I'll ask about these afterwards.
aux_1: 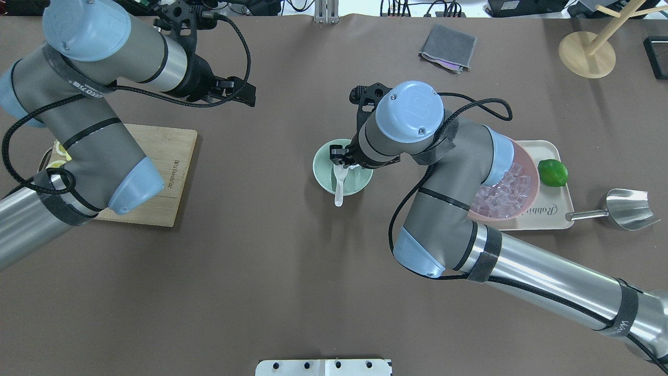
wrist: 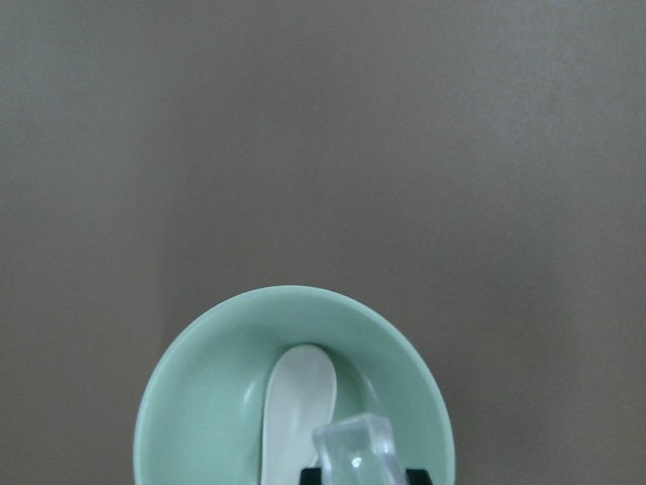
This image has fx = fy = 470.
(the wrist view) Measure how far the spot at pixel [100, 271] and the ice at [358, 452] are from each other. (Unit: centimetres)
About 19.9 centimetres
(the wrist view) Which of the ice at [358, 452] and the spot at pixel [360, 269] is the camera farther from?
The spot at pixel [360, 269]
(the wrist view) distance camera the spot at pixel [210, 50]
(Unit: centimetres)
About 29.9 centimetres
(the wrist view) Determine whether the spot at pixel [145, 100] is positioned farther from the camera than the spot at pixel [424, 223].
Yes
